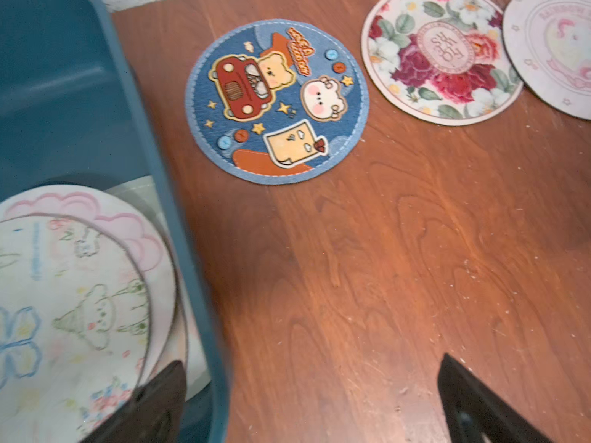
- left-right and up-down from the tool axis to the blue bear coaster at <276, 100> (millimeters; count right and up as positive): [-39, 71]
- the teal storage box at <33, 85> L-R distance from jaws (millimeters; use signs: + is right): -269
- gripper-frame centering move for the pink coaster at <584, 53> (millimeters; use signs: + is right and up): [299, 114]
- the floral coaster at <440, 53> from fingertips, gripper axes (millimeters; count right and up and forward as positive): [138, 113, 266]
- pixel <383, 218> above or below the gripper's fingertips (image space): above
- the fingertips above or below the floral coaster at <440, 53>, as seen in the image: below
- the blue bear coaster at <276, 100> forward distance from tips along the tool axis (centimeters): 22.3
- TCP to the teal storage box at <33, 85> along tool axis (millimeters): 211
